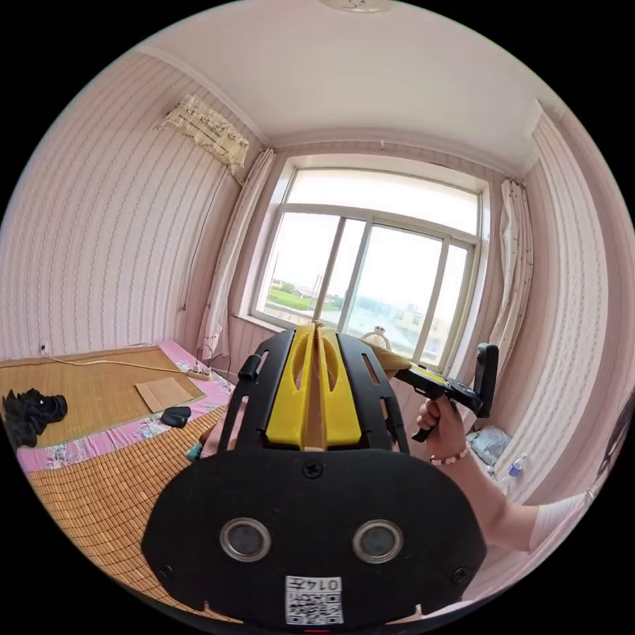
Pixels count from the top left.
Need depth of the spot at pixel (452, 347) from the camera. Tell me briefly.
The camera is separated from the spot at pixel (452, 347) by 1416 millimeters.

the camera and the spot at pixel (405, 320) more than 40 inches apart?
Yes

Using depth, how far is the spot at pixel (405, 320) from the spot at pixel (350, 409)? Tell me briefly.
The distance from the spot at pixel (405, 320) to the spot at pixel (350, 409) is 1688 millimeters.

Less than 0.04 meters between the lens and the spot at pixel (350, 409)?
No

